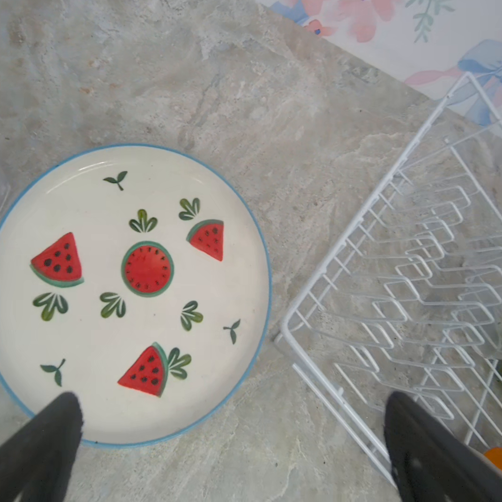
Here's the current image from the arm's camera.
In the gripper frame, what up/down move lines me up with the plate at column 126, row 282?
The gripper should go 2 inches down.
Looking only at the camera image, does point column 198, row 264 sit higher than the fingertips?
Yes.
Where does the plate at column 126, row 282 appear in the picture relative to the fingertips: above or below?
The plate at column 126, row 282 appears above the fingertips in the picture.
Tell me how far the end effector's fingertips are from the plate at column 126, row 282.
Estimated at 7 inches.
